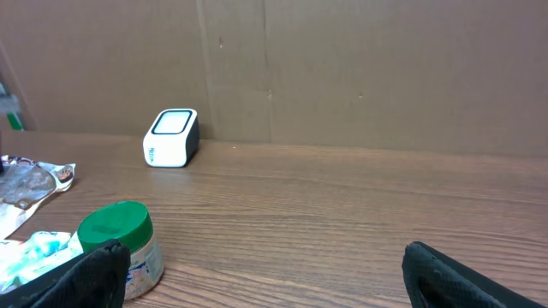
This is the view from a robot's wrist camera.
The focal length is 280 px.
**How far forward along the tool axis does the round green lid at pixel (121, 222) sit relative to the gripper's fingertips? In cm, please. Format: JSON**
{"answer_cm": 15.0}

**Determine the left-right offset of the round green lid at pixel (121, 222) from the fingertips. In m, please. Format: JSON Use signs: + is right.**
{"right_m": -0.152}

